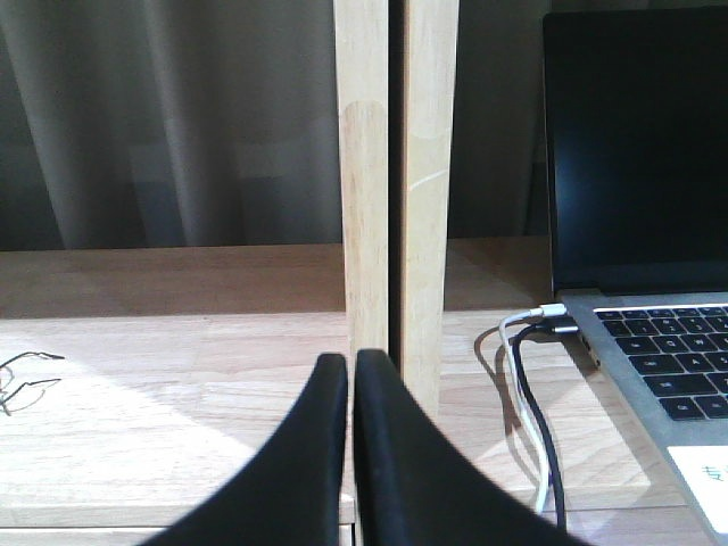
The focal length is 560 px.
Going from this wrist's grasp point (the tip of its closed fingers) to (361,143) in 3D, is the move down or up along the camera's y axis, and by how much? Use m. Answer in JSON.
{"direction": "up", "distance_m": 0.069}

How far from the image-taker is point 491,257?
1.725 feet

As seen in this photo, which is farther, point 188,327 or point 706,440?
point 188,327

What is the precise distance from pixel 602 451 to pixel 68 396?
1.072 ft

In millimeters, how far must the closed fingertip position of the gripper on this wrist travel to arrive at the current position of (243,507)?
56

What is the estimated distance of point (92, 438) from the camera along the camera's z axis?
33.3 centimetres

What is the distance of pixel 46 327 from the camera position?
0.442 meters

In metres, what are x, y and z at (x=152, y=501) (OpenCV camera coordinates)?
(-0.102, 0.130, 0.293)

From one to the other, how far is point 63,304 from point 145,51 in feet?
0.878

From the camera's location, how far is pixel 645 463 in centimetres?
30.6

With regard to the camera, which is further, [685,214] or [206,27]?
[206,27]

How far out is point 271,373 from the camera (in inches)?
15.02

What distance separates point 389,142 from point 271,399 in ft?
0.672

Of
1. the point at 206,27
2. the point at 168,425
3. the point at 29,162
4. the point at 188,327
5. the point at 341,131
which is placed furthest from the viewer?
the point at 29,162

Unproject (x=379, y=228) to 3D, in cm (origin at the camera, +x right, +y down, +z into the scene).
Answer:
(1.1, -0.9, 22.5)

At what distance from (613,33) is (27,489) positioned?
0.497 meters

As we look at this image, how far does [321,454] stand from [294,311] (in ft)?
1.236

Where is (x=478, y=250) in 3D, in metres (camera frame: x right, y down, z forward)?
(0.122, 0.001, 0.540)

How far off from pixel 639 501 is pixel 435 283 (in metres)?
0.169

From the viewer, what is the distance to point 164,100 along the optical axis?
56.9cm

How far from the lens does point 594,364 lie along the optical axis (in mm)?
380

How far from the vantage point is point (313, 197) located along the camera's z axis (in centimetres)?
63.2

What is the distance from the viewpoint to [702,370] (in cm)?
35.2

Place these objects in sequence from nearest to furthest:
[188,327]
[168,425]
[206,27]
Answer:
[168,425] → [188,327] → [206,27]

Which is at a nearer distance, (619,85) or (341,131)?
(341,131)

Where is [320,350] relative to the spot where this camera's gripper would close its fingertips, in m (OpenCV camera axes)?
(-0.022, 0.043, 0.283)

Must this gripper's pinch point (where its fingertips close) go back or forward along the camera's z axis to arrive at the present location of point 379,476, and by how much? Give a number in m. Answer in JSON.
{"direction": "back", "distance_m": 0.048}
